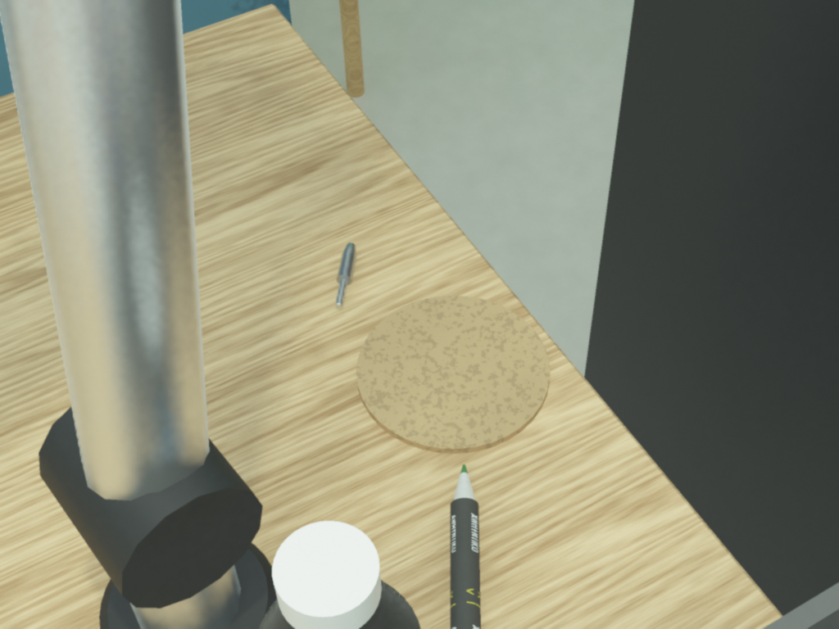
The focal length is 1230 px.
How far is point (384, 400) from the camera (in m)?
0.58
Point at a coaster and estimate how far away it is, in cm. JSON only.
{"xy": [453, 374], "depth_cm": 59.4}
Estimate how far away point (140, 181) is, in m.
0.31
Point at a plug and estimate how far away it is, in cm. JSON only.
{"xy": [345, 272], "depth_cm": 63.3}
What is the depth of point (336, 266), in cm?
64.6
